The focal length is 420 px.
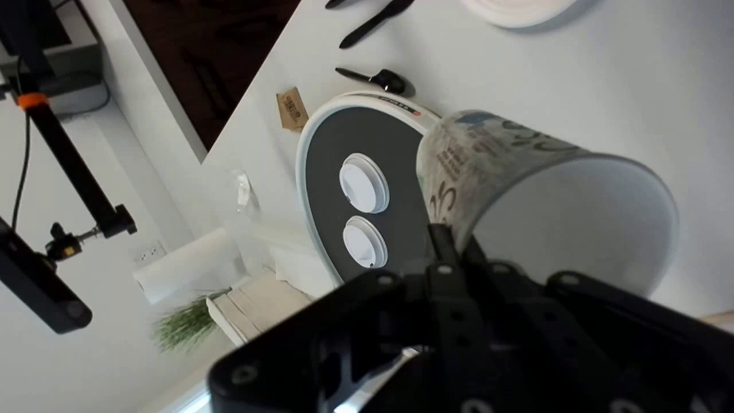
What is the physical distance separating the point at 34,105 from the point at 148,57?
25.29 inches

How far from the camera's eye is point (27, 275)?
462 mm

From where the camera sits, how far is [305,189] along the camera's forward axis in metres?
0.769

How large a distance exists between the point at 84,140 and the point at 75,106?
143 millimetres

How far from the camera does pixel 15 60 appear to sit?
1.705 ft

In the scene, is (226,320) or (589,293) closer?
(589,293)

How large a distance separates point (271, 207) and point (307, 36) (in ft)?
1.574

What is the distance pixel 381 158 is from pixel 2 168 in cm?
142.5

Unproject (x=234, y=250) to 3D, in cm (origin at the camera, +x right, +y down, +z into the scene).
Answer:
(-44.9, 14.1, 138.8)

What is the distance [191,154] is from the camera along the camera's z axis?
1.168 m

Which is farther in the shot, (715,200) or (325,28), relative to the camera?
(325,28)

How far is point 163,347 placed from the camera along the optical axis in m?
1.495

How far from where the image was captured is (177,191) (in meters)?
1.484

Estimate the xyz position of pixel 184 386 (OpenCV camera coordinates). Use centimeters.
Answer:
(-69.0, 66.2, 156.3)

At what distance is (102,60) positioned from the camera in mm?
1302

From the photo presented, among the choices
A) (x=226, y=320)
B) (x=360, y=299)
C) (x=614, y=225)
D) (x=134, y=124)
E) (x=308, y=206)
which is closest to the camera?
(x=360, y=299)

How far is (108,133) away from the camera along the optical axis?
1.480 m

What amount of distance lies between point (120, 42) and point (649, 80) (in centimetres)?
123.7

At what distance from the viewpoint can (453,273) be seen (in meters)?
0.125

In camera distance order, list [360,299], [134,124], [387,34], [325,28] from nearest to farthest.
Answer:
[360,299]
[387,34]
[325,28]
[134,124]

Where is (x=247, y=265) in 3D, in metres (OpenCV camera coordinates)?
(-0.400, 0.186, 1.364)

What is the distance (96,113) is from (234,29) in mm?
640

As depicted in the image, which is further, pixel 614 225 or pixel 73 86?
pixel 73 86
